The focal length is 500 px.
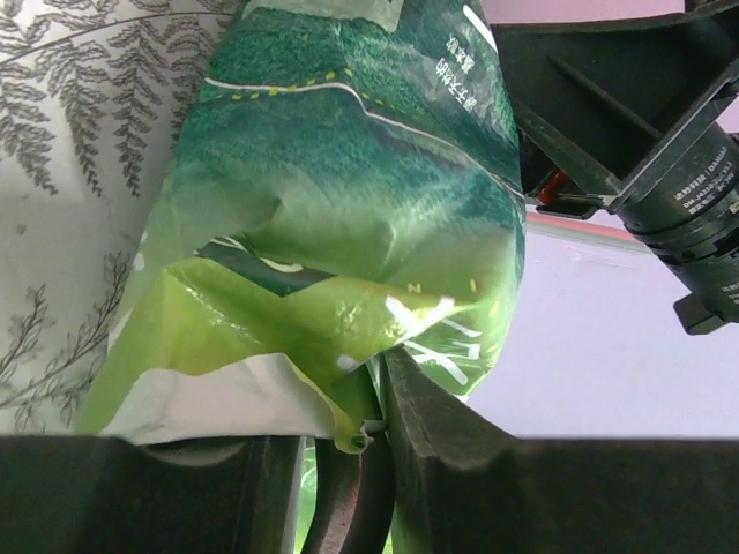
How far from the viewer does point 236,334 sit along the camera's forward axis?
9.1 centimetres

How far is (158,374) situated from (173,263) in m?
0.021

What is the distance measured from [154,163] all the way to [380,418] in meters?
0.094

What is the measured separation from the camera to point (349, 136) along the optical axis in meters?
0.114

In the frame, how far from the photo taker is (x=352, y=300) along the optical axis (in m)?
0.099

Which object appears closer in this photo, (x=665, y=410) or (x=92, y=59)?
(x=92, y=59)

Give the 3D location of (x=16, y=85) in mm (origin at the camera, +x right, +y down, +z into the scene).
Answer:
(-72, -39, 98)

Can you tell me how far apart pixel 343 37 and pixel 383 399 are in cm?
8.6

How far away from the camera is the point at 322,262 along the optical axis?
106 mm

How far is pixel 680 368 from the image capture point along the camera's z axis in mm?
612

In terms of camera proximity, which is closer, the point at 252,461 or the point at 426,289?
the point at 252,461

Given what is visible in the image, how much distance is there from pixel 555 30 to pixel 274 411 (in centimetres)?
17.3

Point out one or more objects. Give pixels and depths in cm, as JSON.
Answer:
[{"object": "dark curved strip", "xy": [344, 508], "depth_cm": 9.4}]

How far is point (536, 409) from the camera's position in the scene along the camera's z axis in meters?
0.697

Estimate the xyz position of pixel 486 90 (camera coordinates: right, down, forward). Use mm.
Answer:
(35, -55, 148)

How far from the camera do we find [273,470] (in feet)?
0.247

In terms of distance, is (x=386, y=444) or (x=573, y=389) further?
(x=573, y=389)

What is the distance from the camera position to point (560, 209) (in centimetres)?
24.4
